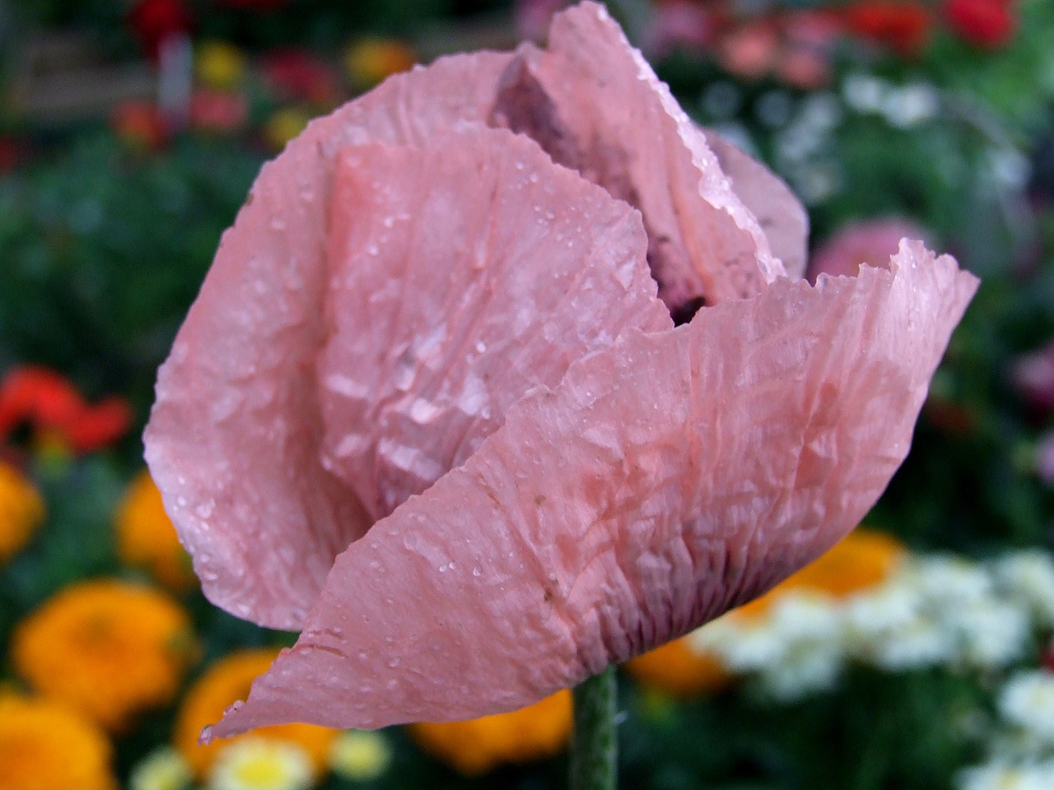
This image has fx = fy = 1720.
Question: Grasp planning: width of the yellow flower located at (x=104, y=649) (centimeters)? Leave out the unit.
Answer: 6.4

Question: Figure out the length of the red flower located at (x=300, y=77). Report lengths in centimeters. Leave out the unit.
Answer: 6.2

